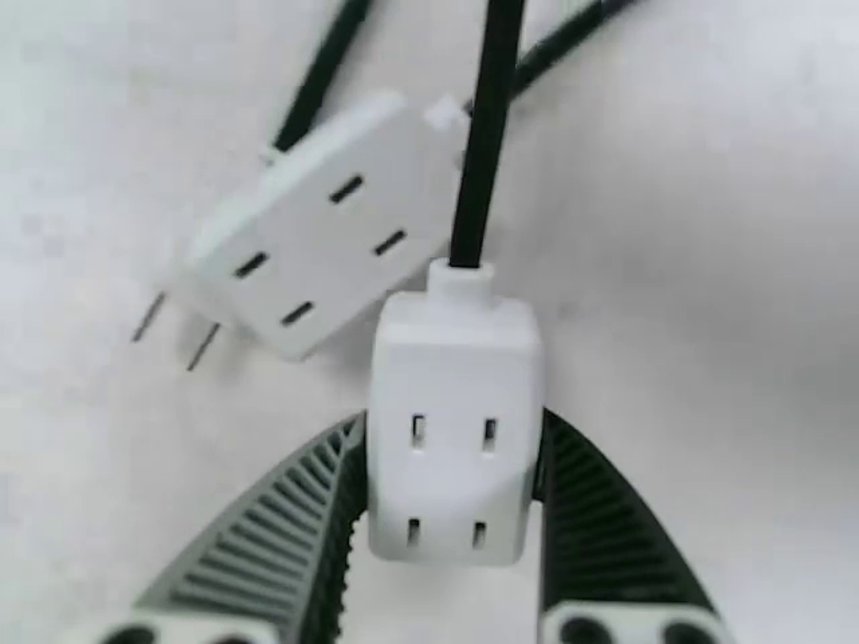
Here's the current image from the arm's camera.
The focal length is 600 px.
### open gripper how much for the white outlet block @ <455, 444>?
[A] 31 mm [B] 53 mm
[A] 31 mm

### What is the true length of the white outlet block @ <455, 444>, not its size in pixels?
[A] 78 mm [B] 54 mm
[B] 54 mm

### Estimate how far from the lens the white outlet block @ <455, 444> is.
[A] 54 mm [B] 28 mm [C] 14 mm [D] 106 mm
[D] 106 mm

